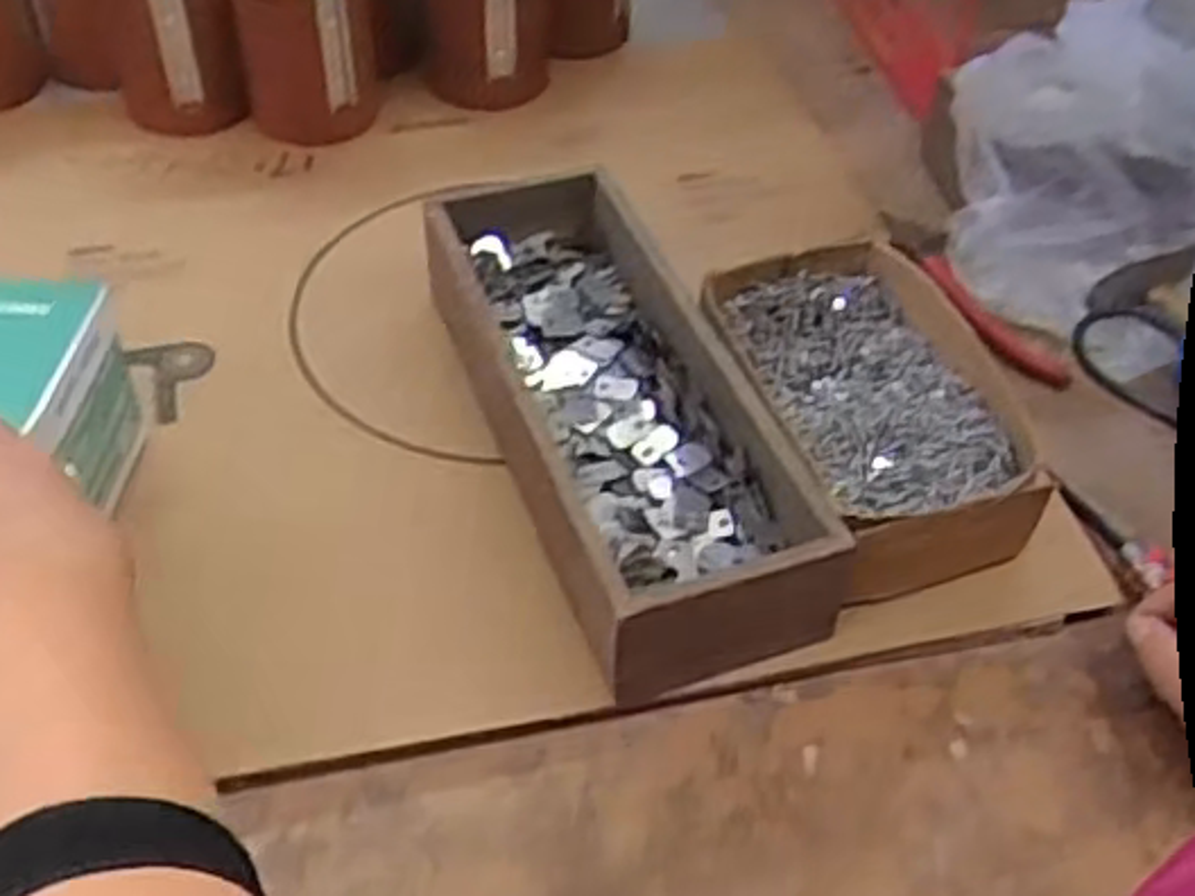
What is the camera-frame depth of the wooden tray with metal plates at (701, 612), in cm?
60.0
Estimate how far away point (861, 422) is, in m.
0.579
